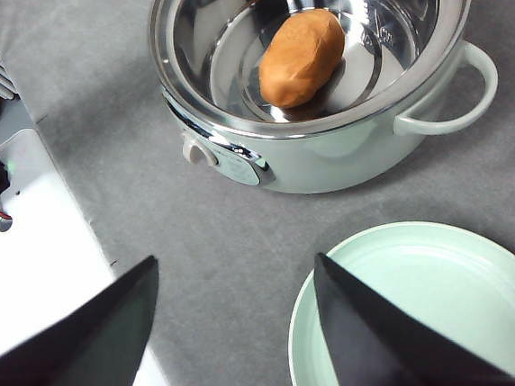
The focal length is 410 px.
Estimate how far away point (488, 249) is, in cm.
31.3
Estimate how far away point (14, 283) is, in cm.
43.6
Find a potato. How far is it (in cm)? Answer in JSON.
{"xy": [302, 57], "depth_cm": 32.6}
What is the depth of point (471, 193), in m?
0.353
